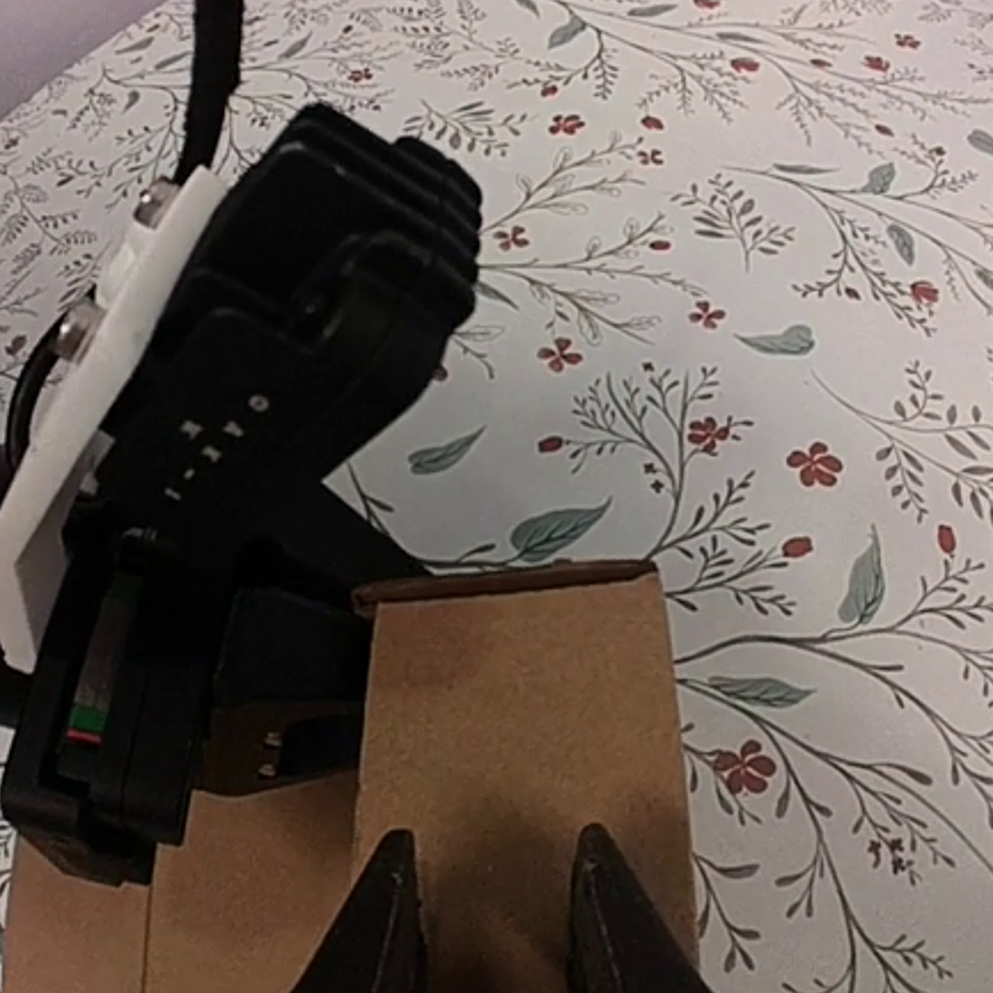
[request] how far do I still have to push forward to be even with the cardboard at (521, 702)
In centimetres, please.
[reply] Approximately 2.7 cm
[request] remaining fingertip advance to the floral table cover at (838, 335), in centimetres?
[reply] Approximately 18.5 cm
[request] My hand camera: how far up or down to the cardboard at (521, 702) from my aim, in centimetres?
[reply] Up by 0.3 cm
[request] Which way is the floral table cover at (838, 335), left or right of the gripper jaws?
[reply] Right
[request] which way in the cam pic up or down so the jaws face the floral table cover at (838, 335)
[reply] Up
